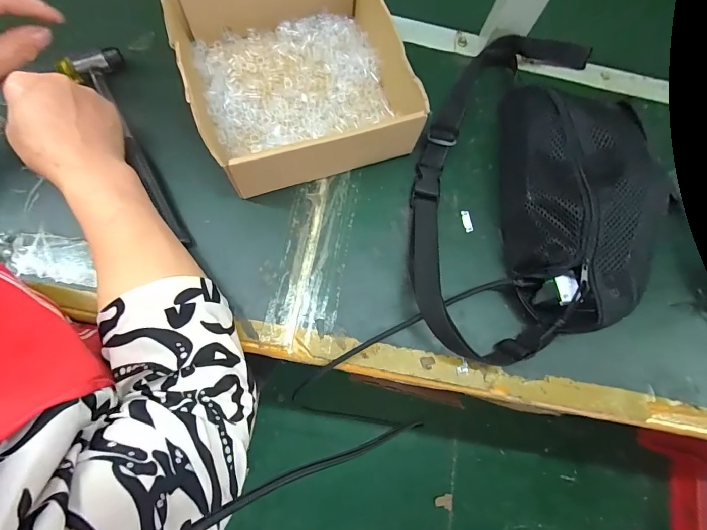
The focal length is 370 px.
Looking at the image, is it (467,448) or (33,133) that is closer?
(33,133)

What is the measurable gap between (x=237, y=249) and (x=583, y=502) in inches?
42.53

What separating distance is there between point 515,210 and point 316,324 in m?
0.245

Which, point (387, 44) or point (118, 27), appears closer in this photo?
point (387, 44)

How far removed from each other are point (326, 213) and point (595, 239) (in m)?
0.255

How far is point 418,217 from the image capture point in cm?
39.2

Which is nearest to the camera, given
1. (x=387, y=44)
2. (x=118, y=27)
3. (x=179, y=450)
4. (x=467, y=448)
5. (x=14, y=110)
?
(x=179, y=450)

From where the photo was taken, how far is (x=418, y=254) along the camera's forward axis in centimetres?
38.2

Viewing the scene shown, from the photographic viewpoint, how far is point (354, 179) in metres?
0.402

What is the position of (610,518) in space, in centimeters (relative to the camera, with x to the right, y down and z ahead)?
(63.8, 62.9, 91.2)

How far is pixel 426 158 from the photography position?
1.333ft

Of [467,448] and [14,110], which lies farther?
[467,448]

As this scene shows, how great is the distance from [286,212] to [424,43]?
28.3 cm

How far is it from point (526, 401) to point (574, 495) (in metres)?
0.830

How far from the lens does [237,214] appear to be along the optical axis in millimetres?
378

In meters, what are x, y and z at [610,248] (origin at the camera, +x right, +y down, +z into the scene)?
(0.230, -0.015, 0.329)

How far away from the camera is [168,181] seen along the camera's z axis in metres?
0.381

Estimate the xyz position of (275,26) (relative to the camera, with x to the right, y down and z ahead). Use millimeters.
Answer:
(-89, -274, 422)

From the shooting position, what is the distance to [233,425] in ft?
0.833

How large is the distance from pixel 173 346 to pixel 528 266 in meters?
0.317

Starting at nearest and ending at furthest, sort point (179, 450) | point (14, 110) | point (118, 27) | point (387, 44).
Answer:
point (179, 450), point (14, 110), point (387, 44), point (118, 27)

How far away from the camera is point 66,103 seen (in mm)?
309

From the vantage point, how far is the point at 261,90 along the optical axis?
40.7 cm
